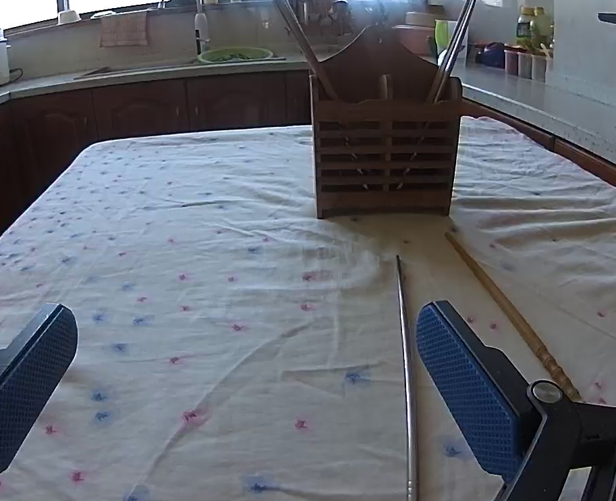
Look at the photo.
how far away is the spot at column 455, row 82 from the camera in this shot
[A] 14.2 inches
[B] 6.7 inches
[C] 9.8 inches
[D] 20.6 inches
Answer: A
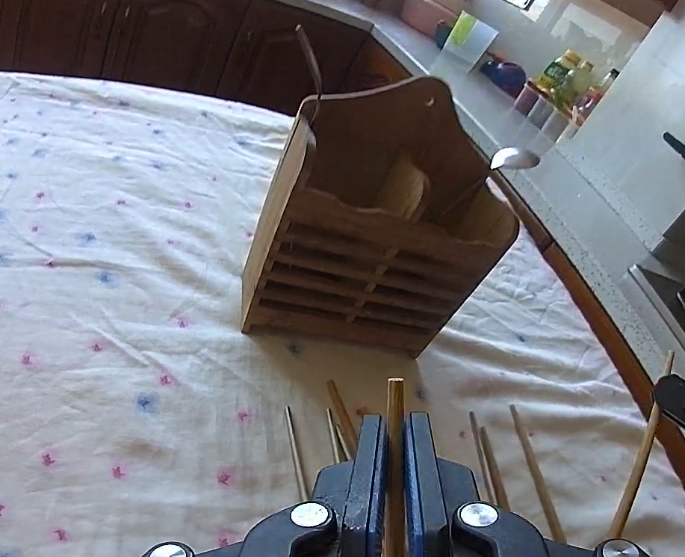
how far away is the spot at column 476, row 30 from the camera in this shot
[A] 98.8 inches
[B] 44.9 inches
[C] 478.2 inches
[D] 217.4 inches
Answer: B
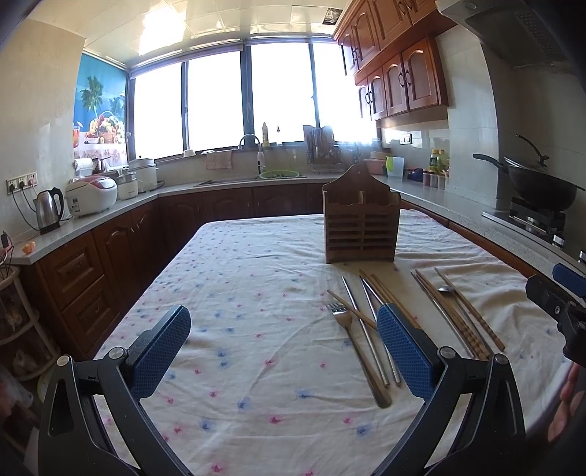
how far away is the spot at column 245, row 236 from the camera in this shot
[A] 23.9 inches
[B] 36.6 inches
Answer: A
